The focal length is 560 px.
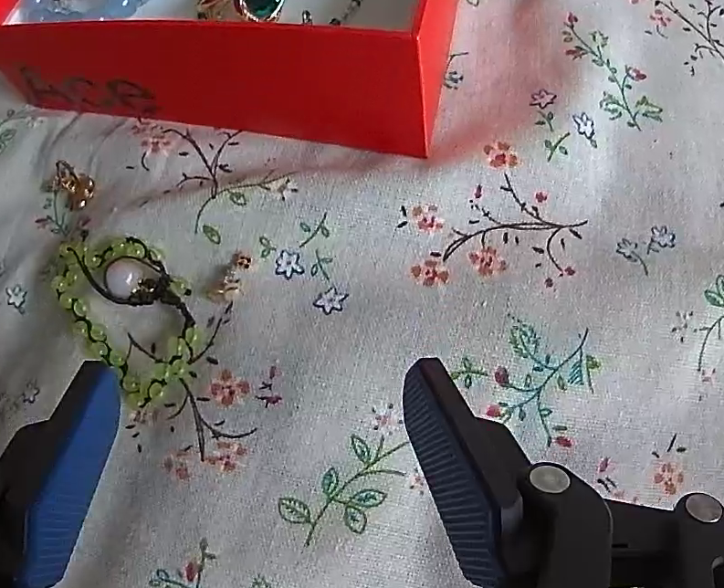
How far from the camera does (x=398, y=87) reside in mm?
147

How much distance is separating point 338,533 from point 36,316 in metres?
0.13

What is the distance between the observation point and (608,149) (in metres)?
0.18

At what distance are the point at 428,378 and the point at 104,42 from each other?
142 millimetres

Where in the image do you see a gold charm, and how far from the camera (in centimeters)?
(74, 185), 19.3 centimeters

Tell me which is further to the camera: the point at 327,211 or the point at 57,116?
the point at 57,116

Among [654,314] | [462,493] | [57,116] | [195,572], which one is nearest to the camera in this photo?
[462,493]

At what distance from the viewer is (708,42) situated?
190 mm

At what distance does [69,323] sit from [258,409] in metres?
0.07

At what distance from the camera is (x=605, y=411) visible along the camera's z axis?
0.503 feet

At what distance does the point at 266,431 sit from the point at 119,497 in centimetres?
4.9

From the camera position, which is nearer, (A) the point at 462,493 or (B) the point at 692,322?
(A) the point at 462,493

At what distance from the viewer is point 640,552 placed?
72mm

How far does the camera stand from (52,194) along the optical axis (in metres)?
0.20

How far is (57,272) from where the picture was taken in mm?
178

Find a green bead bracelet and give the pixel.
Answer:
(131,314)

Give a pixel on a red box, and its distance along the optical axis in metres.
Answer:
[260,77], 0.157 metres

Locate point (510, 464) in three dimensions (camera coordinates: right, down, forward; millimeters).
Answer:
(24, 27, 86)

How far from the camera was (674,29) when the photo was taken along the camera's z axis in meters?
0.19

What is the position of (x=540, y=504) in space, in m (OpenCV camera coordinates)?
(0.027, 0.032, 0.078)
